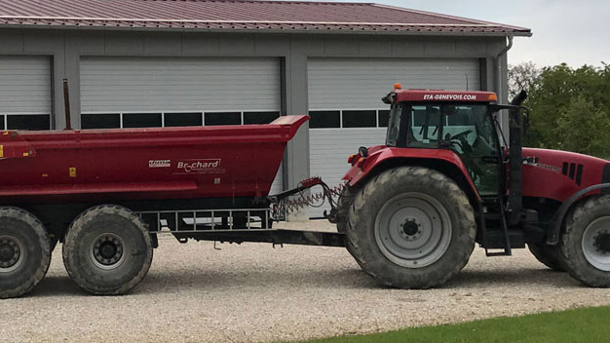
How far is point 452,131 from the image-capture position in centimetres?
1088

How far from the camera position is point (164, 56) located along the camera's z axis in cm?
1874

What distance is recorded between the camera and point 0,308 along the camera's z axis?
9650 millimetres

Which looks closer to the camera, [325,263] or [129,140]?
[129,140]

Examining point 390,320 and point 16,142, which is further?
point 16,142

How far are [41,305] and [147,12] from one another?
1212 cm

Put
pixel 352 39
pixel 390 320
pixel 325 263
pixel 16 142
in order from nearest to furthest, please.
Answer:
pixel 390 320
pixel 16 142
pixel 325 263
pixel 352 39

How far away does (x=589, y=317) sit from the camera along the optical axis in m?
8.14

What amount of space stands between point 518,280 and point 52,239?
573cm

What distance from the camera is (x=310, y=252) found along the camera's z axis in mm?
14404

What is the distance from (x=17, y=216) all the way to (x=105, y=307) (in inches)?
65.2

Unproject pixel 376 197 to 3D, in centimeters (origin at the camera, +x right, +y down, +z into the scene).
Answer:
(83, 30, 1056)

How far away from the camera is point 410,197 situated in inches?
423

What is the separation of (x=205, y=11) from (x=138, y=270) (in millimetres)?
12514

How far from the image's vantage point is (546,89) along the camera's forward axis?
58328mm

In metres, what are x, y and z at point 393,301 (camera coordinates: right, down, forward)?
(0.94, 1.39, 9.74)

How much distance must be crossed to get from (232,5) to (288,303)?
15.3 m

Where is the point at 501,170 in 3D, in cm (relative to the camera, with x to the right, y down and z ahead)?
(235, -2, 1092)

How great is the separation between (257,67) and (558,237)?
10109 millimetres

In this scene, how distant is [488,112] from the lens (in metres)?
10.9

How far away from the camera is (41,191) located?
412 inches

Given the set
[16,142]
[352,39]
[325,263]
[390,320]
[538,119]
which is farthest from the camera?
[538,119]

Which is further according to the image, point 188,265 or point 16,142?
point 188,265
